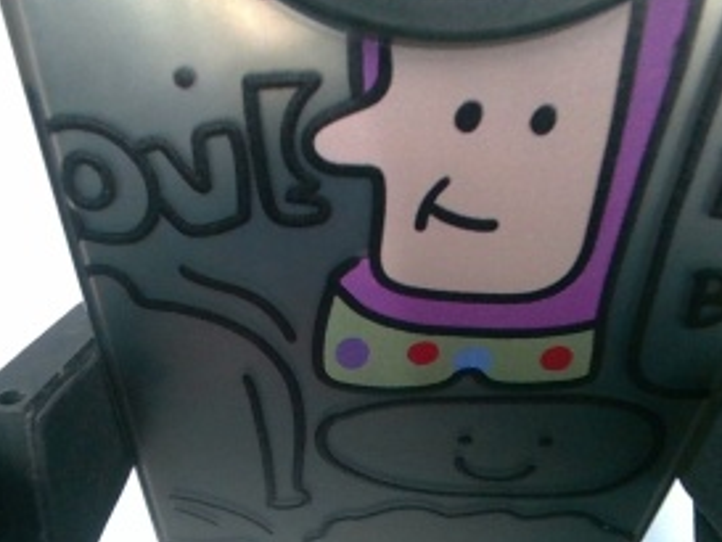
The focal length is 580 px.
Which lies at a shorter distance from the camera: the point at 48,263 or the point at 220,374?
point at 220,374
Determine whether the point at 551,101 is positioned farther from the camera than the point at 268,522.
Nope.
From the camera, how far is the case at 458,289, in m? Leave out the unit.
0.06
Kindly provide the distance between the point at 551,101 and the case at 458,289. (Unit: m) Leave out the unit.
0.02
